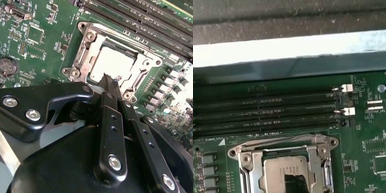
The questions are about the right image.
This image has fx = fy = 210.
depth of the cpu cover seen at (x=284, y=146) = 7.7 inches
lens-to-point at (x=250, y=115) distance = 7.7 inches
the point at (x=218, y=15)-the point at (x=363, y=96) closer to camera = the point at (x=218, y=15)
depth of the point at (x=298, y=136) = 7.8 inches
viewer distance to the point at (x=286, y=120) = 7.8 inches
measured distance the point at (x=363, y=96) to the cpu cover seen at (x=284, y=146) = 3.5 inches
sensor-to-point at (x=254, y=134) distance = 7.7 inches
